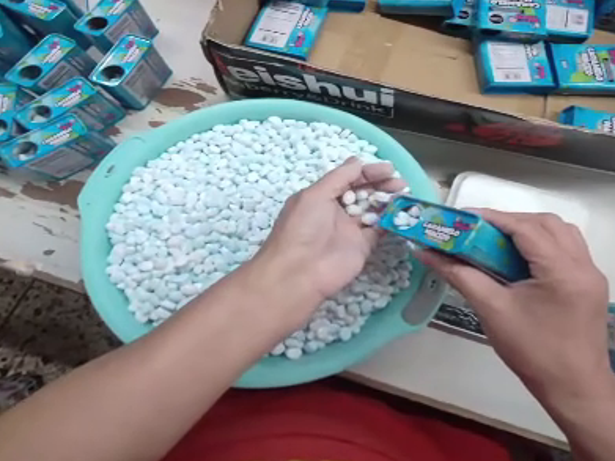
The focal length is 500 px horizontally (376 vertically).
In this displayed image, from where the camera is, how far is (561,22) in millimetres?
532

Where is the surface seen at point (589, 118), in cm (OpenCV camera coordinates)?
(31.5, -16.1, 53.2)

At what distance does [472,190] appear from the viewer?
537 millimetres

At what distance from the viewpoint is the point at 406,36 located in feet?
1.851

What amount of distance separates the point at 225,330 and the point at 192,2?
1.827 feet

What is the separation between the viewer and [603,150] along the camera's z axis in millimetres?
534

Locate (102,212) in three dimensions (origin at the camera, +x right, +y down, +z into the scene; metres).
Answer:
(-0.179, -0.022, 0.450)

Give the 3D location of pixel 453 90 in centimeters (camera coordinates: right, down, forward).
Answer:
(17.8, -21.8, 56.5)

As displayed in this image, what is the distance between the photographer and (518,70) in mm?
533

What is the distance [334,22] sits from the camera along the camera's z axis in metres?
0.550

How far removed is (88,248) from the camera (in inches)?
17.69

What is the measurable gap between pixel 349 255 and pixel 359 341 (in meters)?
0.145

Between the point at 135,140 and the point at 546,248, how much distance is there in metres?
0.351

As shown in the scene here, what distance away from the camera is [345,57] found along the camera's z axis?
555mm

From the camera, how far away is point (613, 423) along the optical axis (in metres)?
0.295
